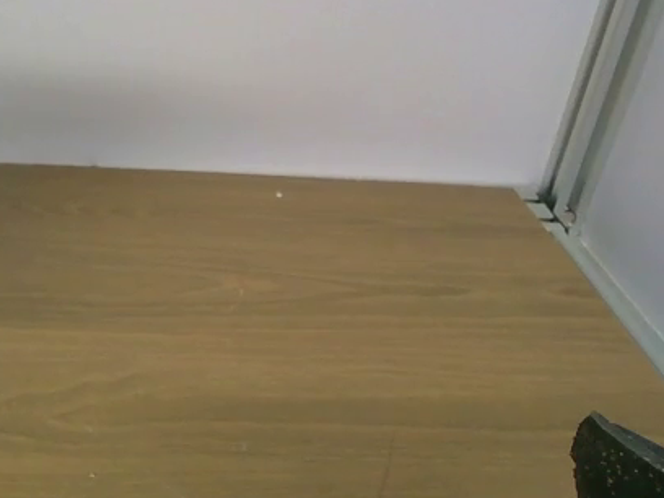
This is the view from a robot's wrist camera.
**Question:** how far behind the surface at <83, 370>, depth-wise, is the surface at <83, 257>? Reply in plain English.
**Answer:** Looks like 7 cm.

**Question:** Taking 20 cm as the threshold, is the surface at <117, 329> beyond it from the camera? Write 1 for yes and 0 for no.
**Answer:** 1

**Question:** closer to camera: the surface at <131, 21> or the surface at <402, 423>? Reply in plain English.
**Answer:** The surface at <402, 423>, it seems.

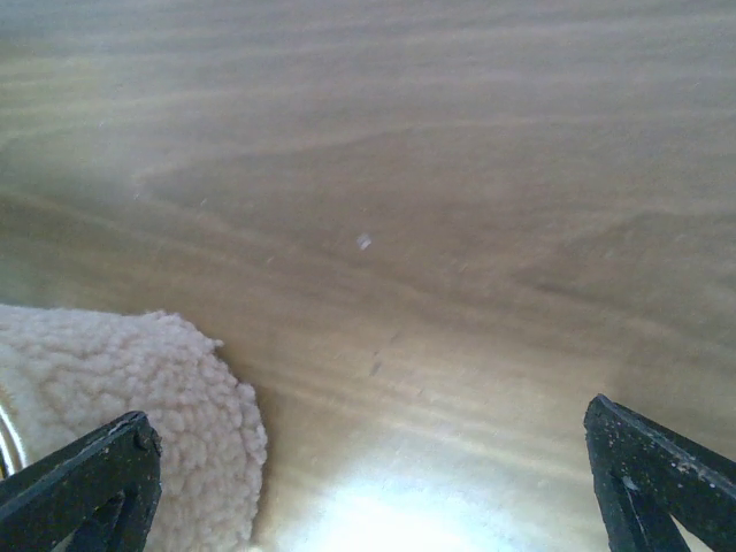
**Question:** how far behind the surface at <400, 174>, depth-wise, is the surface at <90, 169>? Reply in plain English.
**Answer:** Looks like 6 cm.

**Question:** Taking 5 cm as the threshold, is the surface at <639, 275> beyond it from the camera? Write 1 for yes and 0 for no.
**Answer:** 1

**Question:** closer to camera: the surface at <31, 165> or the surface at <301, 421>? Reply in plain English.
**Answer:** The surface at <301, 421>, it seems.

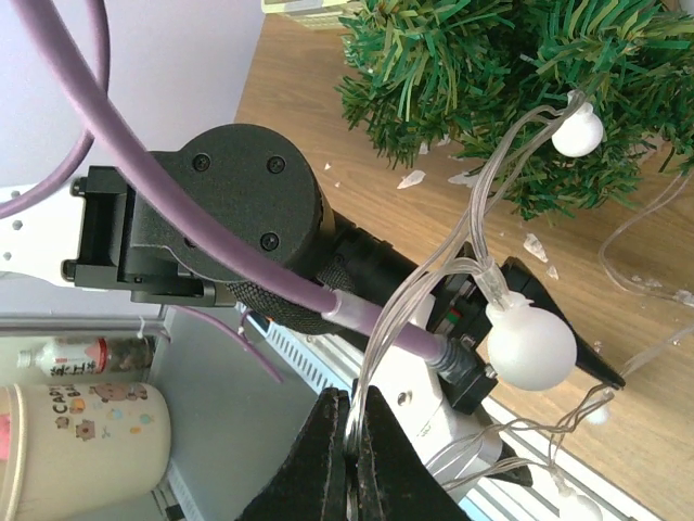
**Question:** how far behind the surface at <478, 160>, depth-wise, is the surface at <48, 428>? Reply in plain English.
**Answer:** Looks like 24 cm.

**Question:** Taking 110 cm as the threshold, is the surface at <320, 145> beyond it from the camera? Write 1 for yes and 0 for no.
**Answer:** 0

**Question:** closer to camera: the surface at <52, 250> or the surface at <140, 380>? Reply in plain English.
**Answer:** The surface at <52, 250>, it seems.

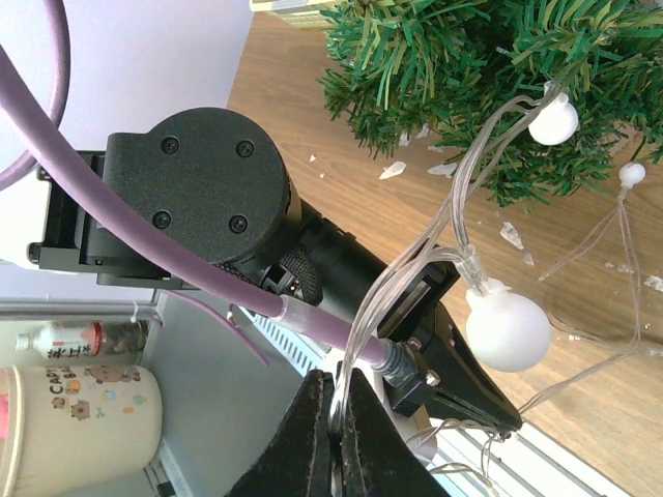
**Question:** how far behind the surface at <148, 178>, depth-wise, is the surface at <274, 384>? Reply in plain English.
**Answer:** Looks like 42 cm.

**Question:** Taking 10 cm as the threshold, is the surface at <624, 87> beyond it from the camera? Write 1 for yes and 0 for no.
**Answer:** 1

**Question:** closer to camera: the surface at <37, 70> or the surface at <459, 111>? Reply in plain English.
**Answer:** The surface at <459, 111>, it seems.

